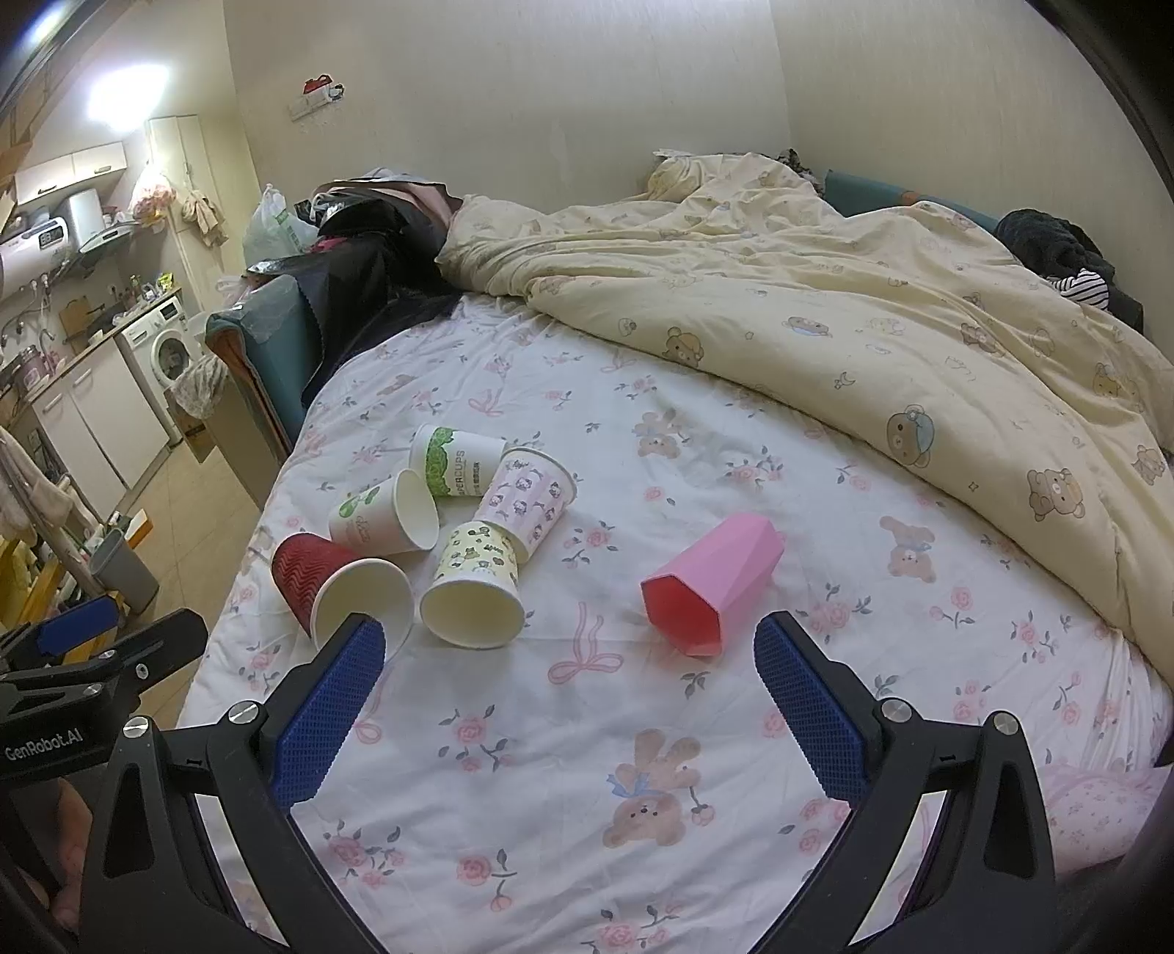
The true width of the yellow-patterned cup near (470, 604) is 6.1 centimeters.
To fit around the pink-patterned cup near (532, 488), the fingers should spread 5.8 centimeters.
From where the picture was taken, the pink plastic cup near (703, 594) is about 24.5 centimeters away.
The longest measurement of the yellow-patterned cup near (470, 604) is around 8.5 centimeters.
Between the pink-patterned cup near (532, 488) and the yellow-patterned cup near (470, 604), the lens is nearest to the yellow-patterned cup.
